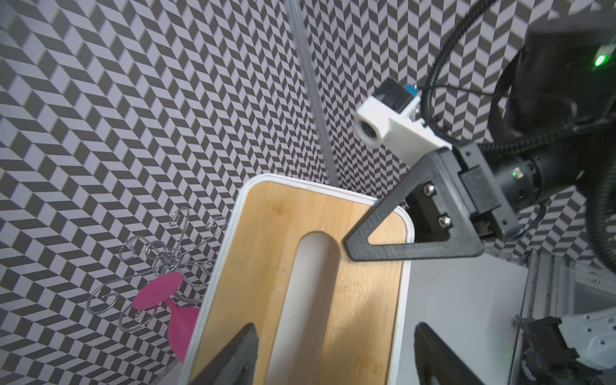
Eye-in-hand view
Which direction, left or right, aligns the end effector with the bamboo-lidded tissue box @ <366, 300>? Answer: Right.
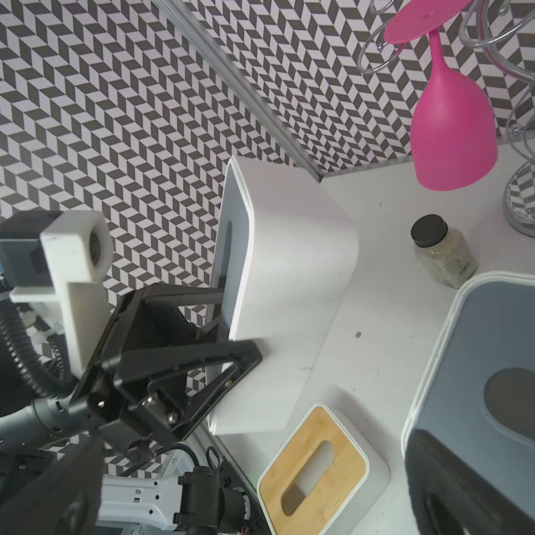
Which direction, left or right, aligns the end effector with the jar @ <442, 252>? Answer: Right.
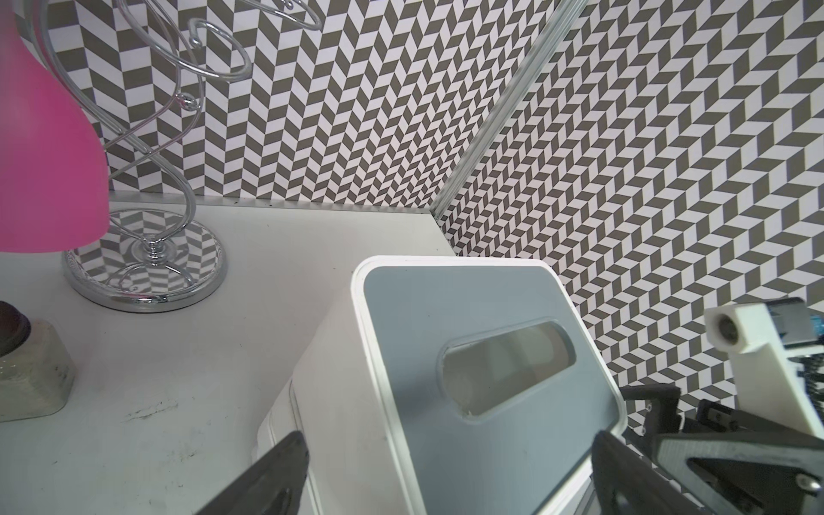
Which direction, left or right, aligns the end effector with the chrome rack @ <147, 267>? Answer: Left.
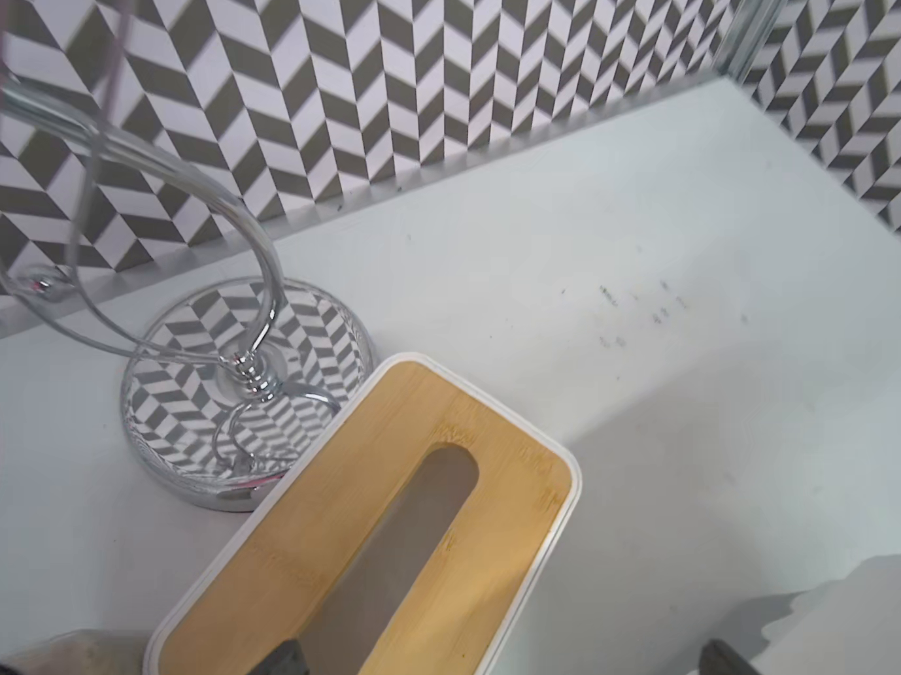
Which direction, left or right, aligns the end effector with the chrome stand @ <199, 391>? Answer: Left.
